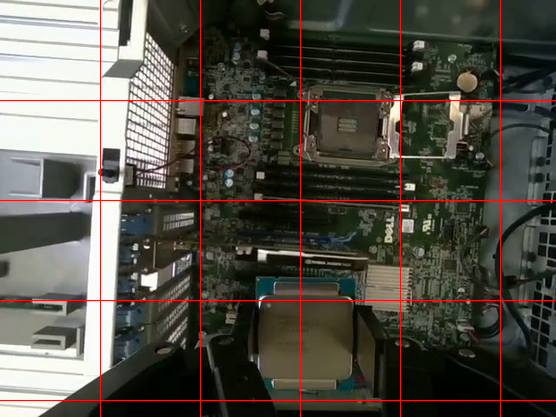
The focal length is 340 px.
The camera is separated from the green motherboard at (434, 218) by 343 mm.
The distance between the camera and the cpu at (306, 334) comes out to 155 mm.
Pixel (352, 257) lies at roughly 274 mm from the camera.
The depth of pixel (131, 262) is 233 mm.
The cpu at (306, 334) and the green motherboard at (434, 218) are 242 mm apart.
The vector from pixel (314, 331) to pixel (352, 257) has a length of 128 mm.
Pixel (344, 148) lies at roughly 339 mm from the camera.
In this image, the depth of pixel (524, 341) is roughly 345 mm.
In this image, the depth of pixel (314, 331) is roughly 155 mm.
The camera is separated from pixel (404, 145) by 341 mm.
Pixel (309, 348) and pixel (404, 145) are 252 mm apart.
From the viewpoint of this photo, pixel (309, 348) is 155 mm away.
